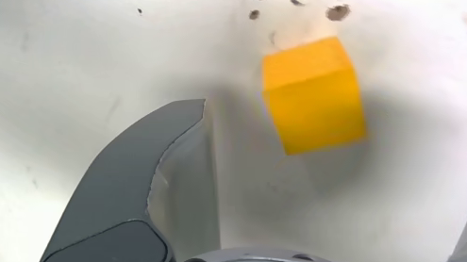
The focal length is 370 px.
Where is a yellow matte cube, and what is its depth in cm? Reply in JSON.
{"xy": [310, 93], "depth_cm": 16.5}
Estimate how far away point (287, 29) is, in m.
0.191
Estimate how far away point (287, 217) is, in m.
0.267
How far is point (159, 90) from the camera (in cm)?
21.9
